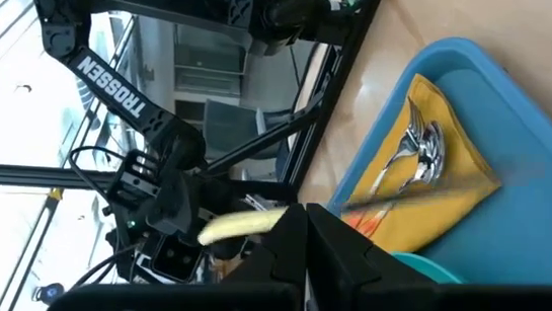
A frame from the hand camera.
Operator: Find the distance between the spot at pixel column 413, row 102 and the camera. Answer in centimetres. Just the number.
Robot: 28.2
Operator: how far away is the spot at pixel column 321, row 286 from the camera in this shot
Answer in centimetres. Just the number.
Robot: 8.2
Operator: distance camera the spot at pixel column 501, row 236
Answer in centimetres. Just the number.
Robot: 21.9
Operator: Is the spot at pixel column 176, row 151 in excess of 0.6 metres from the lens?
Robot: no
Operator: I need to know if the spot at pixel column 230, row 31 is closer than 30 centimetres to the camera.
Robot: no
